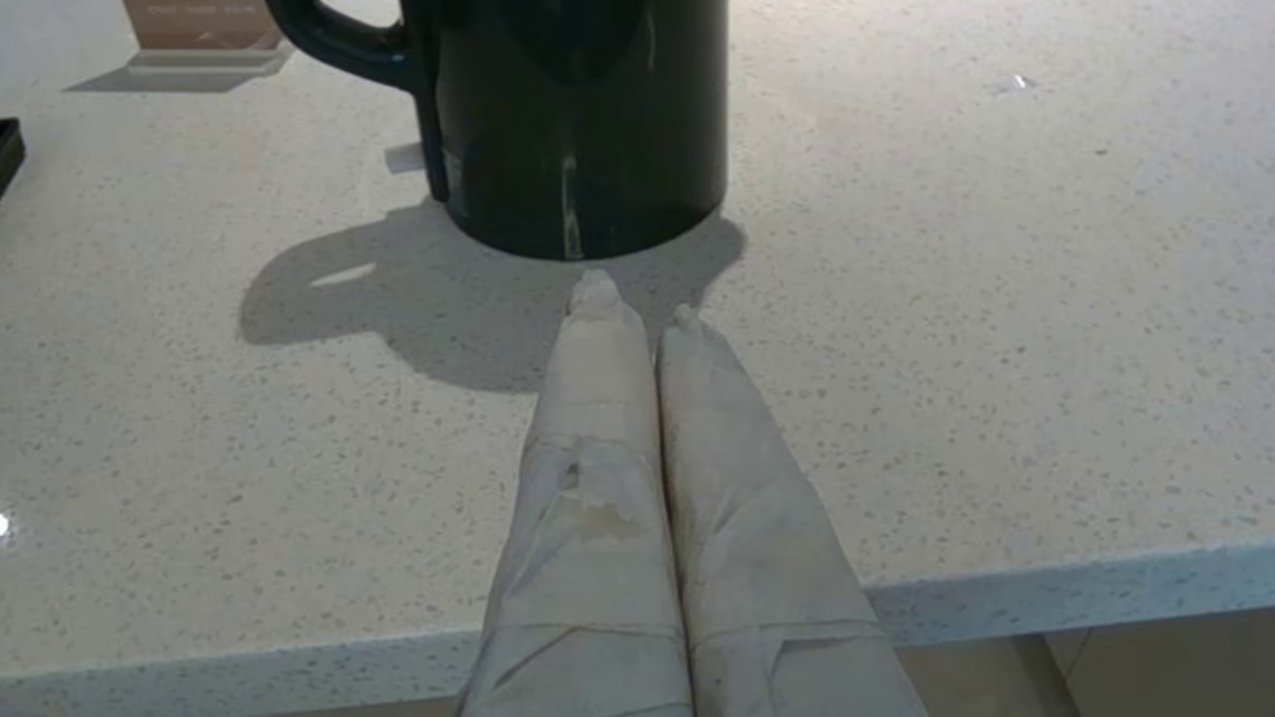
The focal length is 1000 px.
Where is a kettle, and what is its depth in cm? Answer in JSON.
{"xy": [577, 41], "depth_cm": 37.8}
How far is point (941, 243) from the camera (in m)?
0.44
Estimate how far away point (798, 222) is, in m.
0.45
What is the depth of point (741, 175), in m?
0.48
